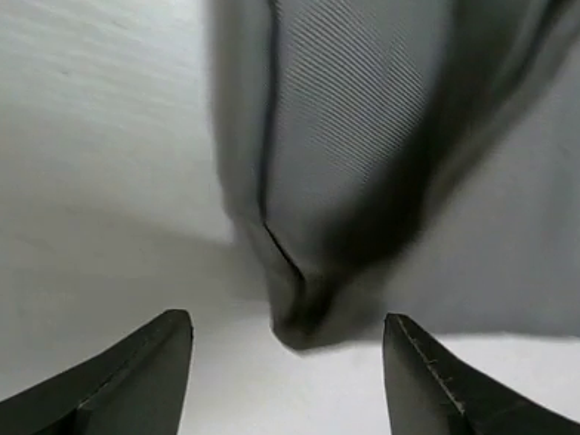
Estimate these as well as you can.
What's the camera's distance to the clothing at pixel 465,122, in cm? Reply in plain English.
About 17.7 cm.

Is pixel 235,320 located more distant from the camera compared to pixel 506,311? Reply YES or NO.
NO.

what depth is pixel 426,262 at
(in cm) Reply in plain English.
Roughly 18.8 cm from the viewpoint.

